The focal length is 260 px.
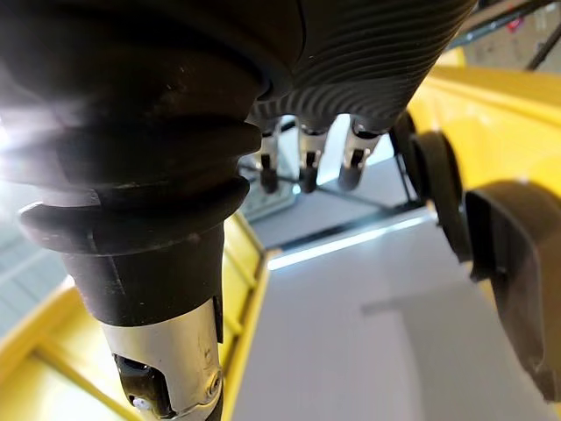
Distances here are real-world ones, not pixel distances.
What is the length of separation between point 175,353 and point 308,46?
94 millimetres

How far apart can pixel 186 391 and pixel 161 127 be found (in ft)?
0.257

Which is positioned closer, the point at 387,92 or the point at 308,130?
the point at 387,92

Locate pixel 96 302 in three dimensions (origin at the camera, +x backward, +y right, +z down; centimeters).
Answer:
(-6.7, -4.4, 2.0)

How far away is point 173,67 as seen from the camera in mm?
47

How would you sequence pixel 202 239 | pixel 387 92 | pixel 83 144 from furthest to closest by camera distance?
pixel 387 92 → pixel 202 239 → pixel 83 144

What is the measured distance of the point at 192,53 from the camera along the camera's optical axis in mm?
49

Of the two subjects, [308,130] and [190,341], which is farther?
[308,130]

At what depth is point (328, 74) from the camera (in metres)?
0.086

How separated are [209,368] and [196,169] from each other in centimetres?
6.6

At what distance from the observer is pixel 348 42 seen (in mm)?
74

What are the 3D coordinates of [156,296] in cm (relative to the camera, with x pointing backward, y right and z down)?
(-6.7, -2.9, 1.9)

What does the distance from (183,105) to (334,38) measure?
0.158 feet

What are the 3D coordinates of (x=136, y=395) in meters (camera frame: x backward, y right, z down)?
(-0.079, -0.041, 0.052)

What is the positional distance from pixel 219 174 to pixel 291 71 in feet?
0.117

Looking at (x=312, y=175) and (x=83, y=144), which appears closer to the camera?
(x=83, y=144)

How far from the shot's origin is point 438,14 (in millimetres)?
69

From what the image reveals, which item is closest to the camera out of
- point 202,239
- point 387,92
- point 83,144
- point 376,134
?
point 83,144

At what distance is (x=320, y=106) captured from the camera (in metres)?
0.106

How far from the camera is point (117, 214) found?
0.053 m

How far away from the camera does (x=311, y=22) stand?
0.066m

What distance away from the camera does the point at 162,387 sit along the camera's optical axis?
0.079 m
